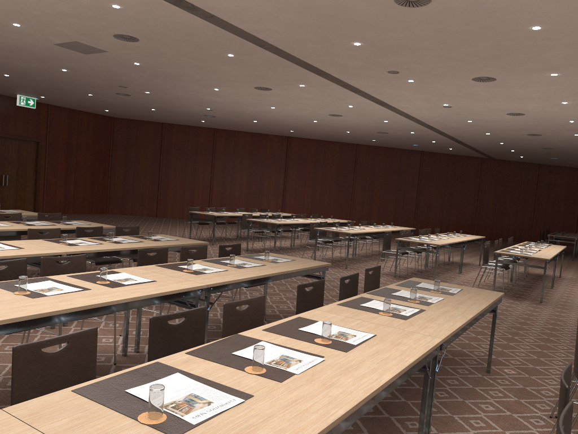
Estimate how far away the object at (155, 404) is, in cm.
182.6
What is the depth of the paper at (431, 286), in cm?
506.2
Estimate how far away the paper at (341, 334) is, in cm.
313.5
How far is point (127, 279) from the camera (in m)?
4.210
